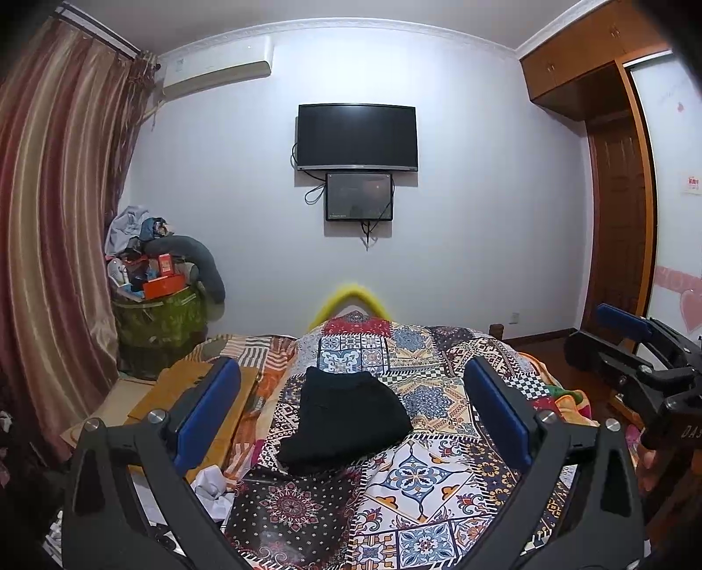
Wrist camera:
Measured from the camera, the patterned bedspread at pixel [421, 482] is 0.32m away.
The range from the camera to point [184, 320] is 1.32m.
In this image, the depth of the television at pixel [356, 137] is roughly 1.45m.
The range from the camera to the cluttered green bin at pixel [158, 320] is 1.20m.
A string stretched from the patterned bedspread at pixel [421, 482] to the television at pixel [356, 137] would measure 1.63m.
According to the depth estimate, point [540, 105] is 1.47m from the camera.
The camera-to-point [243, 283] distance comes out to 1.66m.
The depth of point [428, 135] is 1.52m.
